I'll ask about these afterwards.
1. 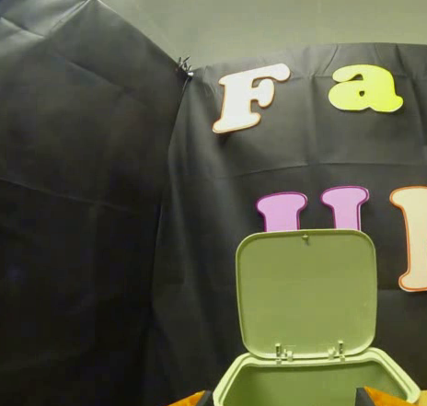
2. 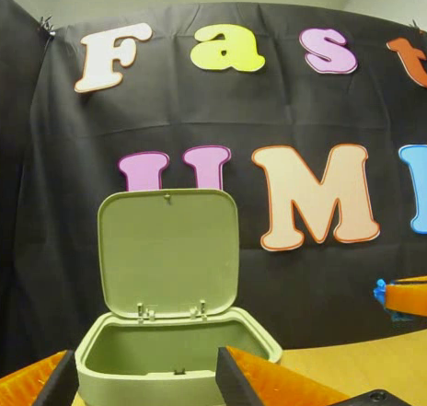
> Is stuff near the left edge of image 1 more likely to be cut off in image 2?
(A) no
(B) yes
B
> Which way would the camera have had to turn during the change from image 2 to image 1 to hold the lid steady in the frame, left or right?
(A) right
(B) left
A
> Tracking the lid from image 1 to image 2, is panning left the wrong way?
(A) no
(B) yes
A
